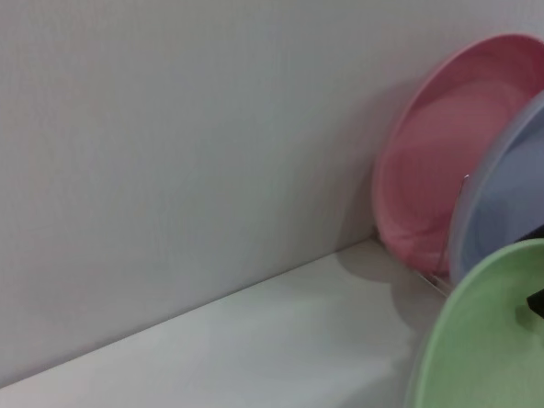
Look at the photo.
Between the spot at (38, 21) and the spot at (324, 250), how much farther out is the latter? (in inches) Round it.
9 in
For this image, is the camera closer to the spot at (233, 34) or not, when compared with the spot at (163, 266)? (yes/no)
yes
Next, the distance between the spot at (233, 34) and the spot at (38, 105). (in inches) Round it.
5 in
